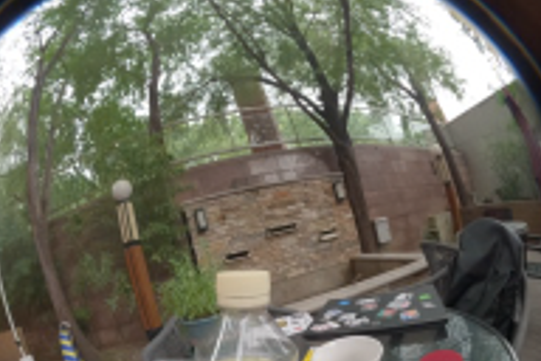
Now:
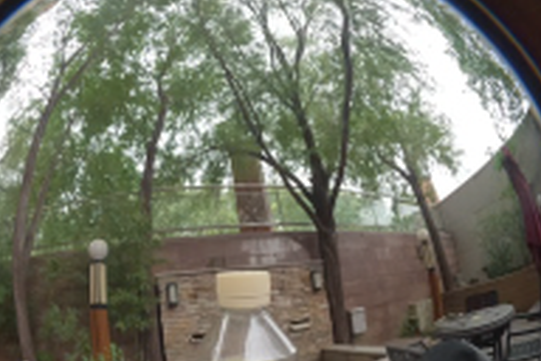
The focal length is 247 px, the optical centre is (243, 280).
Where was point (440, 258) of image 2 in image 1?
[455, 175]
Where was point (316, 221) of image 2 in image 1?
[332, 135]
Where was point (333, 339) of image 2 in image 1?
[361, 249]
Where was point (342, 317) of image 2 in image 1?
[367, 226]
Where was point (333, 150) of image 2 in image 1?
[338, 70]
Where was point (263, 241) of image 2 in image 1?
[281, 158]
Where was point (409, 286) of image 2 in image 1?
[427, 199]
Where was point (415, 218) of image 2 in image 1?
[426, 135]
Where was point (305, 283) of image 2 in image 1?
[328, 194]
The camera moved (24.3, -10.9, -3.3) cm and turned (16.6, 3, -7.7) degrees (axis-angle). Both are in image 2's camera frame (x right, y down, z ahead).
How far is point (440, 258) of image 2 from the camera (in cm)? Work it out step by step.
In image 1: (455, 175)
Lens distortion: too large to triangulate
Depth by eye: about 359.9 cm
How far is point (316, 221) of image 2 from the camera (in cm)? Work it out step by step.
In image 1: (332, 135)
Lens distortion: too large to triangulate
Depth by eye: about 381.8 cm
